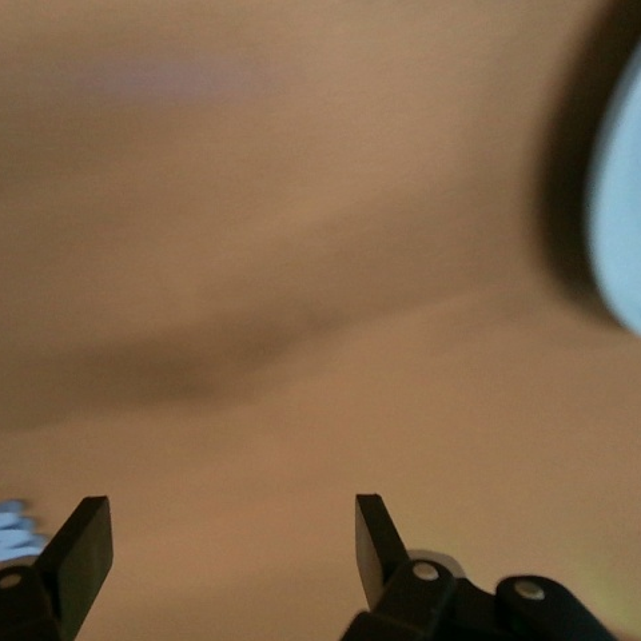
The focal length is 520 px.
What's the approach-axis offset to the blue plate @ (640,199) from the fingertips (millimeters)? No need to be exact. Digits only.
45
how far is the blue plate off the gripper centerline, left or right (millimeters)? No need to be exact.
right 155
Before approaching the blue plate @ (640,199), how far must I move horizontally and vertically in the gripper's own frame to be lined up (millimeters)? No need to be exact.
right 155, up 103
